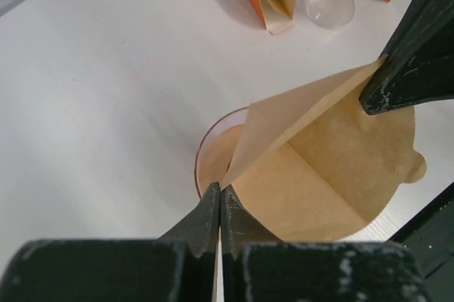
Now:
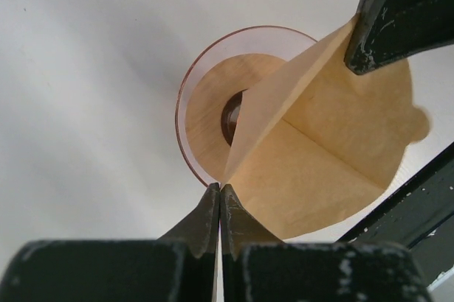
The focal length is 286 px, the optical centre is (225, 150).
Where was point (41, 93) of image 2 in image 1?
[76, 145]
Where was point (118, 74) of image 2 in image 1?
[143, 132]
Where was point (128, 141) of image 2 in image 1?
[144, 189]
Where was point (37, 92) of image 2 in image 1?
[72, 144]
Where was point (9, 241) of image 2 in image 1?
hidden
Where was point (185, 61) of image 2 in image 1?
[199, 125]
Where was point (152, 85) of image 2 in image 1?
[170, 143]
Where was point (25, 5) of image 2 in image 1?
[75, 77]
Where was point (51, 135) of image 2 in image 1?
[78, 181]
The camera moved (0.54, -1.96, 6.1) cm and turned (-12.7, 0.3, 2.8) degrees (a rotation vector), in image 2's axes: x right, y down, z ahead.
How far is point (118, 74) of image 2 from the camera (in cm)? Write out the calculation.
Match in image 1: (143, 132)
Lens distortion: small
Corrected for the turn = (143, 132) rotated by (12.7, -0.3, -2.8) degrees = (136, 71)
Disparity in x = 136 - 118 = 18 px
Pixels from centre = 136 - 225 = -89 px
Depth = (focal length * move right - pixels from centre * move ahead) / disparity = (286 * 0.54 - (-89) * 6.1) / 18 = (154.44 - (-542.9)) / 18 = 697.34 / 18 = 38.7 cm
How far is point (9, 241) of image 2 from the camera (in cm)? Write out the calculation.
Match in image 1: hidden, so can't triangulate
Depth by eye ~ 40.3 cm
